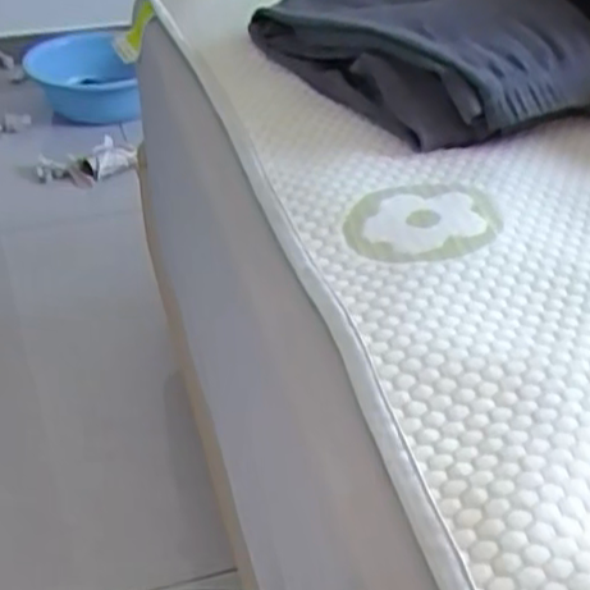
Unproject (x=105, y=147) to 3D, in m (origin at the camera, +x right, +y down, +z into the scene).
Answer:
(-0.390, -0.302, 1.766)

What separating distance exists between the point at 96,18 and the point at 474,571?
5.628 ft

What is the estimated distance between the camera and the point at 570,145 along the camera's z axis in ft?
2.096

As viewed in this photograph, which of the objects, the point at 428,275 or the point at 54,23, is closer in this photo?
the point at 428,275

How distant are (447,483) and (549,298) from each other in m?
0.153

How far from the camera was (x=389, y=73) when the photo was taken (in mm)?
626

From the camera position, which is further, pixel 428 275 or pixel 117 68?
pixel 117 68

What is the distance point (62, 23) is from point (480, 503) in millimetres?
1916

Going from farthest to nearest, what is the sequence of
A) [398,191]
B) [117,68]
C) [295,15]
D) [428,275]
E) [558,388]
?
[117,68] → [295,15] → [398,191] → [428,275] → [558,388]

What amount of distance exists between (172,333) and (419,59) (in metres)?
0.832

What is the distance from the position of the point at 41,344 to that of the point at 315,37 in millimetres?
953

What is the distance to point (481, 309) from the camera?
0.480 metres

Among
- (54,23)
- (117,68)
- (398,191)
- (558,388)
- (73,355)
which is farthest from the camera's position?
(54,23)

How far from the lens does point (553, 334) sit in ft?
1.517

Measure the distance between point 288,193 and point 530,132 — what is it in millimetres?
186

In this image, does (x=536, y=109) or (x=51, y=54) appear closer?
(x=536, y=109)

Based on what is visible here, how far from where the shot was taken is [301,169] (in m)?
0.602

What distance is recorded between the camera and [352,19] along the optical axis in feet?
2.299

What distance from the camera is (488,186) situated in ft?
1.911

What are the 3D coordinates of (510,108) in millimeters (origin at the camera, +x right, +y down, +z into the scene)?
(151, -131, 605)

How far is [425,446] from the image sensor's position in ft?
1.337

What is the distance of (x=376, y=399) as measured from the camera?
1.407ft

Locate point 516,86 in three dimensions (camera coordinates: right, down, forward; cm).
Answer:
(15.6, -14.7, 60.9)
